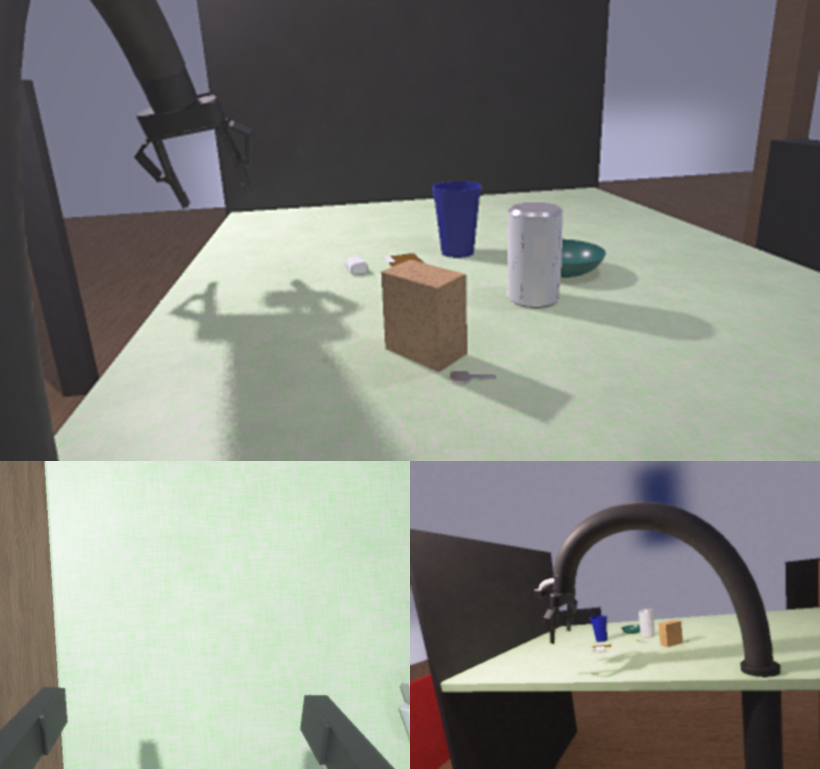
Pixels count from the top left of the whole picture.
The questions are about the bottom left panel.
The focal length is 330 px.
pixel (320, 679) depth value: 0.268m
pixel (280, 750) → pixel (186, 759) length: 0.072m
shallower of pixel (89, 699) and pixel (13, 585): pixel (89, 699)
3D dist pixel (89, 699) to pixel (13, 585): 0.872m
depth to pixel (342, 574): 0.278m
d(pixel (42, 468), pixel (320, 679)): 1.046m
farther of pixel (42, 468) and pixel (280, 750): pixel (42, 468)
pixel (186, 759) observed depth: 0.242m
